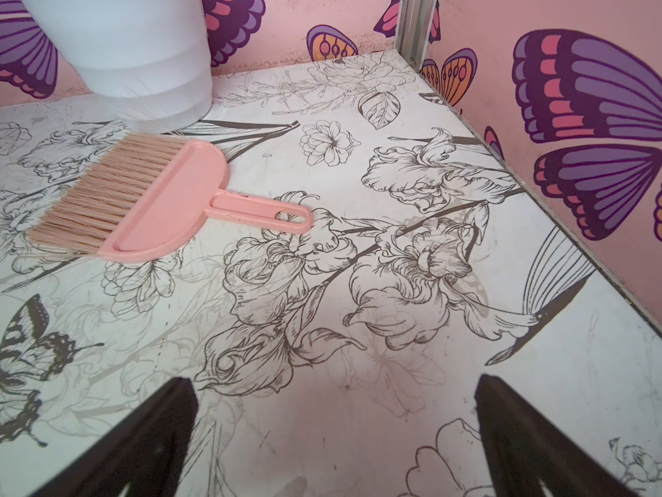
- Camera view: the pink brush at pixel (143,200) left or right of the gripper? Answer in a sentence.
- It's left for the pink brush at pixel (143,200).
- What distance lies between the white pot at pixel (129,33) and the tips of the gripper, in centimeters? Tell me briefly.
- About 26 cm straight-line.
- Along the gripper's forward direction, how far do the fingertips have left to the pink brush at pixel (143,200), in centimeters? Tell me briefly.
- 15 cm.
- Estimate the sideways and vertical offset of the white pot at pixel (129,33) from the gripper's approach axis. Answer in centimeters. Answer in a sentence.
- Move 15 cm to the left and 11 cm up.
